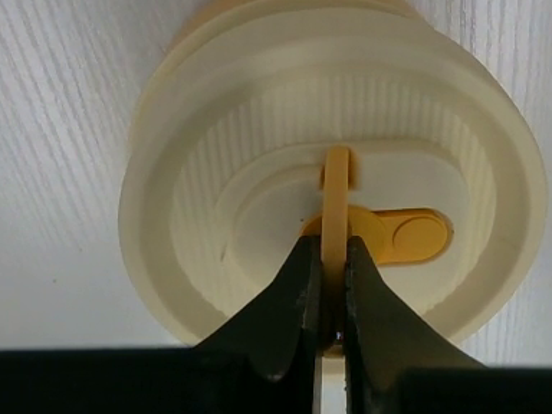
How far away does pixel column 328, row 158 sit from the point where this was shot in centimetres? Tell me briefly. Around 13.6 centimetres.
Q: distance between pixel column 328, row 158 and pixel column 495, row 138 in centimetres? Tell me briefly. 4.2 centimetres
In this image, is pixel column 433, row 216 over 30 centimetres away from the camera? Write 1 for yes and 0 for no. 0
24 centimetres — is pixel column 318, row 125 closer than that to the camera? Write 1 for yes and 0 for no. 1
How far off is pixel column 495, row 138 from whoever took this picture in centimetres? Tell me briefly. 13.4 centimetres.
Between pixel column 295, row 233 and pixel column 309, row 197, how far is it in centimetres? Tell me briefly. Around 1.2 centimetres.
